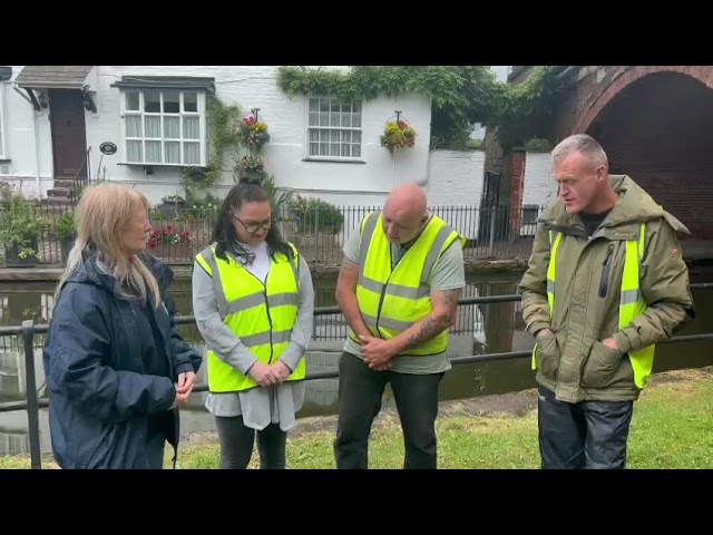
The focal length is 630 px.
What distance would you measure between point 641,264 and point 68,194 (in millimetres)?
16495

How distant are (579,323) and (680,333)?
25.4ft

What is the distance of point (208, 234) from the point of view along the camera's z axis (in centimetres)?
1415

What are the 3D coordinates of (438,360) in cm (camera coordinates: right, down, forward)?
(39, 45, 302)

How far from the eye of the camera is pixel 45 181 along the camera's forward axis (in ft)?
57.5

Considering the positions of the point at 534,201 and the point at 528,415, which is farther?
the point at 534,201

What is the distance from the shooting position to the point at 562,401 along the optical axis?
274cm

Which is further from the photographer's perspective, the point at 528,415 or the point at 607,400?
the point at 528,415

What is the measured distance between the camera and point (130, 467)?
220 cm

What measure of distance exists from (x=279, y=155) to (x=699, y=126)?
11.4 meters

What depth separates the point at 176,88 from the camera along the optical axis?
16859 millimetres

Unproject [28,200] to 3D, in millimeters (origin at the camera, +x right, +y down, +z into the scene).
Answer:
(-8344, -1714, 16016)

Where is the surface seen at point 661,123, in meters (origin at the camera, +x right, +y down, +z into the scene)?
(8.29, -3.92, 17.12)

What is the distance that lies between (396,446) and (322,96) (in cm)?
1438

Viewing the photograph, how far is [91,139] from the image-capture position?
1731cm

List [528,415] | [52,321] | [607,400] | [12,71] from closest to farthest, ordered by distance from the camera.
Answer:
1. [52,321]
2. [607,400]
3. [528,415]
4. [12,71]

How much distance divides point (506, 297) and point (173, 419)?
7.95 ft

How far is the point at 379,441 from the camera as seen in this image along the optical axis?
407 cm

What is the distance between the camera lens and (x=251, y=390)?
2.78 meters

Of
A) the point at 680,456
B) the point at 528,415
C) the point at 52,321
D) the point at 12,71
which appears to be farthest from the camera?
the point at 12,71

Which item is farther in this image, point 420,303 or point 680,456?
point 680,456

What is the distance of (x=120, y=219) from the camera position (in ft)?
7.31

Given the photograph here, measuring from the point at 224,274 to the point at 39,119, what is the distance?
56.3 ft
